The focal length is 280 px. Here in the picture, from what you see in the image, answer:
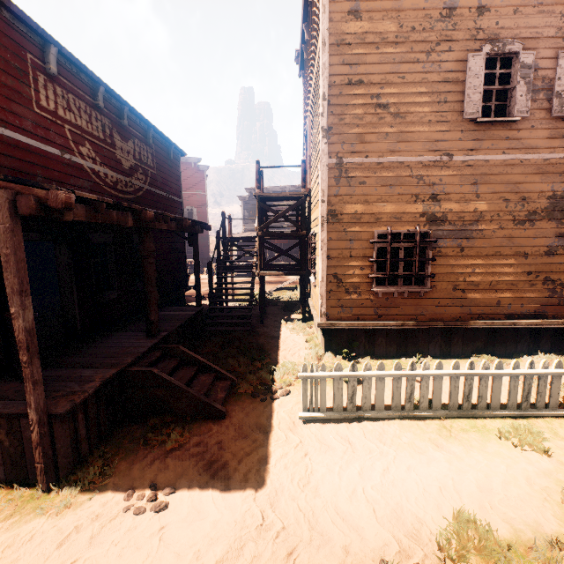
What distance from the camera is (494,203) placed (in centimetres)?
683

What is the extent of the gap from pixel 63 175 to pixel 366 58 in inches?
285

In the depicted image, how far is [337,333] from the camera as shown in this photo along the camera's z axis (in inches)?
295

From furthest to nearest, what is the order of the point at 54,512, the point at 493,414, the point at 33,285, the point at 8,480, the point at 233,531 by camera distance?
1. the point at 33,285
2. the point at 493,414
3. the point at 8,480
4. the point at 54,512
5. the point at 233,531

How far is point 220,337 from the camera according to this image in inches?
348

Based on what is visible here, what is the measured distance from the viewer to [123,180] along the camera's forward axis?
27.3ft

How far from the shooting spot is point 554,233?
272 inches

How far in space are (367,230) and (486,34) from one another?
196 inches

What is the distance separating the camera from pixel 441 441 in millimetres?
4309

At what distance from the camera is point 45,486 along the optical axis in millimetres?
3473

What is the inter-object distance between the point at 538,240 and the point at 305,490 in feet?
25.6

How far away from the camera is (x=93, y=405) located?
422 centimetres

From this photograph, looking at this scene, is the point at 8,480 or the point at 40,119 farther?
the point at 40,119

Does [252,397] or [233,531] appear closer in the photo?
[233,531]

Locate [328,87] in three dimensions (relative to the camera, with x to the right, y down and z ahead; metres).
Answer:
(1.08, -4.54, 6.58)

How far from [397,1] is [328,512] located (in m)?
9.63

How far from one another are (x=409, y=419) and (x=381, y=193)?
4949mm

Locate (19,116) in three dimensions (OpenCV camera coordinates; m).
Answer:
(-4.78, -3.01, 5.14)

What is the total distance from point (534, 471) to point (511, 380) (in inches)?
59.0

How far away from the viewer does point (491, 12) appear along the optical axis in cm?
629

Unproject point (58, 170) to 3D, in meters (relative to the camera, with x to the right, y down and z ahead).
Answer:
(-4.72, -2.35, 5.96)

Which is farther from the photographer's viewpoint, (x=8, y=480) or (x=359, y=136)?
(x=359, y=136)

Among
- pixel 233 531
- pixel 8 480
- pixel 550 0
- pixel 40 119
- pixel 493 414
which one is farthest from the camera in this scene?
pixel 550 0
